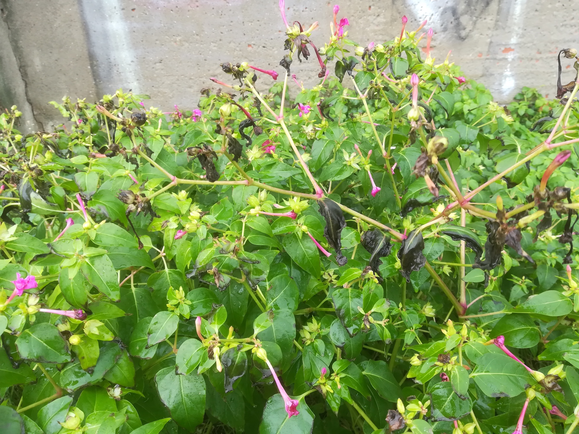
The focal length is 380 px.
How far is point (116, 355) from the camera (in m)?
0.29
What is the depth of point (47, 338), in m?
0.26
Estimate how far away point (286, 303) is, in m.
0.32
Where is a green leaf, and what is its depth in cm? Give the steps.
Position in the image: (501, 375)
Edges: (475, 368), (534, 383)
Span in pixels = √((534 - 475)² + (383 - 368)²) = 61 px
True span ≈ 4.3 cm
Depth = focal length × true span / span in pixels = 380 × 4.3 / 61 = 26.8 cm
